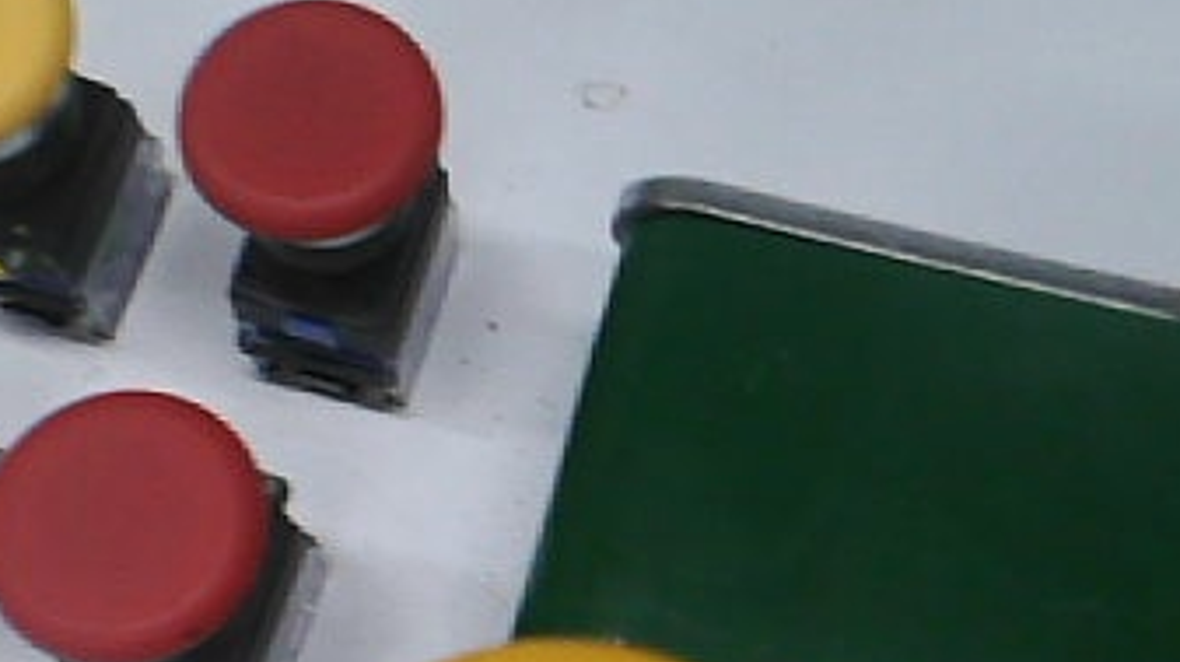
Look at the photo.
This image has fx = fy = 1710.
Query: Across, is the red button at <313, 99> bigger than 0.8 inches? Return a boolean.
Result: True
